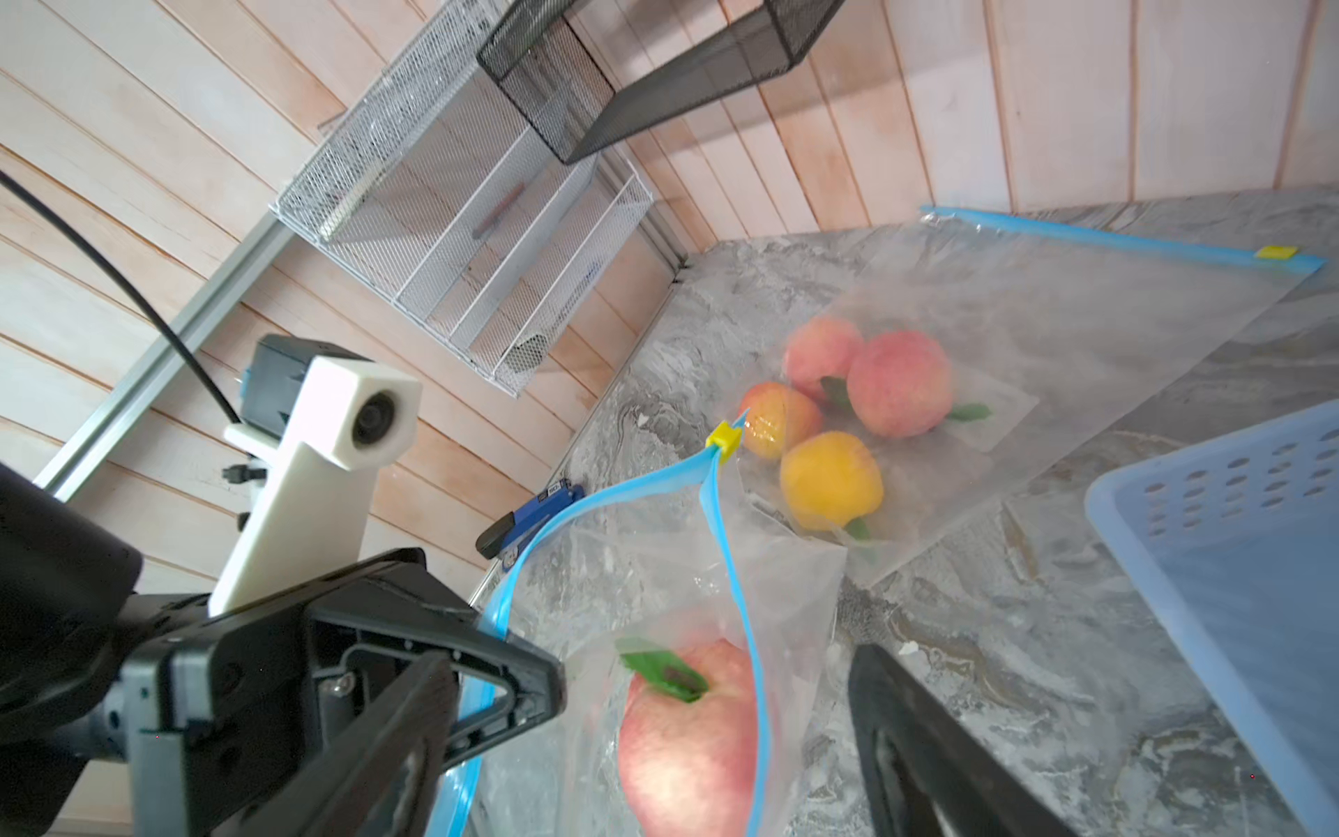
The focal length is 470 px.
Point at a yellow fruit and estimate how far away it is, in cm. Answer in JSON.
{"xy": [830, 469], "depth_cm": 34.6}
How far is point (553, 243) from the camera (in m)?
0.638
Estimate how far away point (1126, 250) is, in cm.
35.3
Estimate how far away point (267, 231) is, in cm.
51.3
